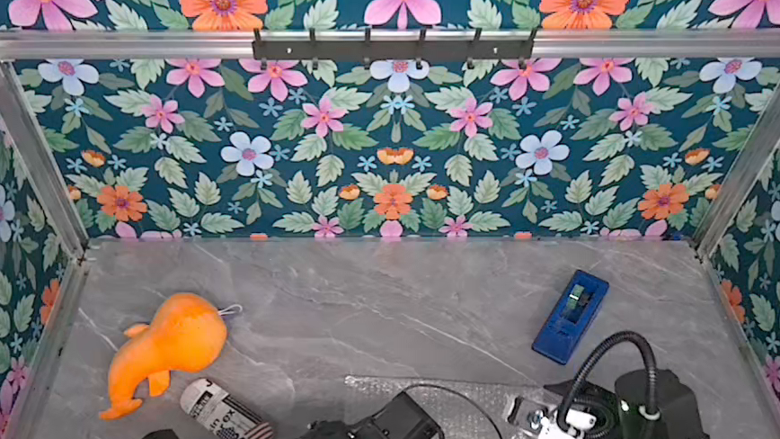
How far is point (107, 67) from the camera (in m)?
0.984
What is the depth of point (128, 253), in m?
1.227
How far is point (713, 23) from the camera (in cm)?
94.4
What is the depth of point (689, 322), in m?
1.112
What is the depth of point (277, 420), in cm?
99.4
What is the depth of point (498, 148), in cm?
111.8
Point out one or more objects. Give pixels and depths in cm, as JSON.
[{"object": "blue rectangular box", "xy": [567, 326], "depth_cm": 104.1}]
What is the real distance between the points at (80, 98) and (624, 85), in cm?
85.0
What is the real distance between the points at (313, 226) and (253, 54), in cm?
37.5
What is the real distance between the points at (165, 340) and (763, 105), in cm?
100.9
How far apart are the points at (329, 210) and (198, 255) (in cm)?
25.6
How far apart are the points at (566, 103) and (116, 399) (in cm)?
83.9
